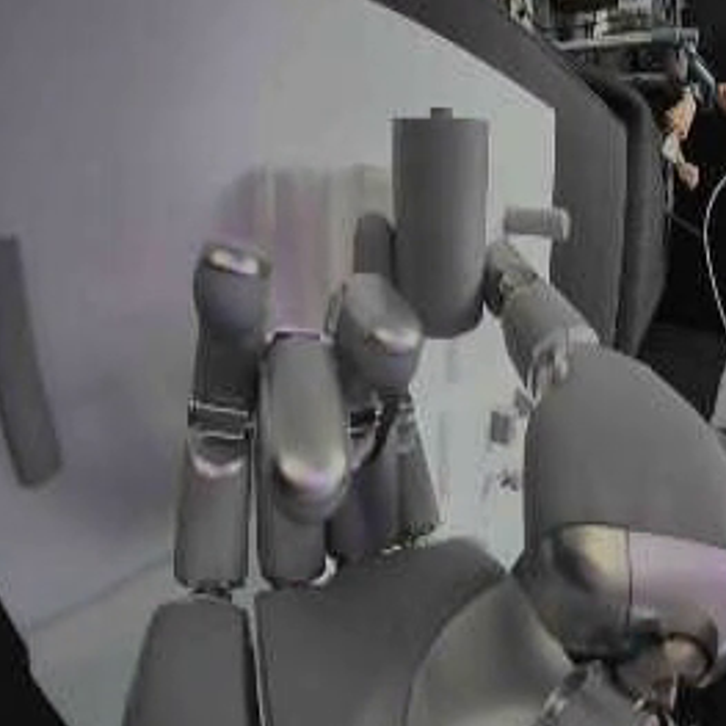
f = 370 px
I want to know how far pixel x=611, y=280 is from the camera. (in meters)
Pixel x=611, y=280 is at a depth of 0.506 meters.
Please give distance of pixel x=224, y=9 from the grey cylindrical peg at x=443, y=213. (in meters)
The direct distance between pixel x=224, y=9 and the grey cylindrical peg at x=443, y=213 works out to 0.099 meters.
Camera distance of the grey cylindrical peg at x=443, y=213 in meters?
The grey cylindrical peg at x=443, y=213 is at a depth of 0.108 meters.
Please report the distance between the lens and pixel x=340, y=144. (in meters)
The range from the camera to pixel x=340, y=144 is 0.146 meters.
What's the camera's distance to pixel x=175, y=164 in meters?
Pixel x=175, y=164 appears at a camera distance of 0.109 meters.
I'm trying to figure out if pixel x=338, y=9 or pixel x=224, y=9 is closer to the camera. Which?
For pixel x=338, y=9 versus pixel x=224, y=9, closer to the camera is pixel x=224, y=9.
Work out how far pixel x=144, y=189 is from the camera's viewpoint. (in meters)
The camera depth at pixel x=144, y=189 is 0.105 meters.
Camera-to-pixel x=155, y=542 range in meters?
From where the picture was taken, pixel x=155, y=542 is about 0.124 meters away.
